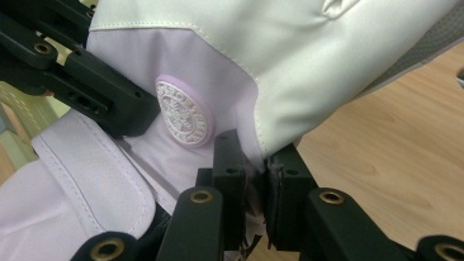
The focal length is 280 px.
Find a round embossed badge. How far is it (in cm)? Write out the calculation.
Location: (186, 114)
Edges: (159, 76), (203, 142)
Apparent size = sqrt((203 - 159)**2 + (142 - 76)**2) = 79 px
True size ~ 2.9 cm
Distance = focal length * true size / apparent size = 280 * 2.9 / 79 = 10.3 cm
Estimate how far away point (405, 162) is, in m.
0.258
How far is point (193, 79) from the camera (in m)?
0.094
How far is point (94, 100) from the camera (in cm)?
9.2
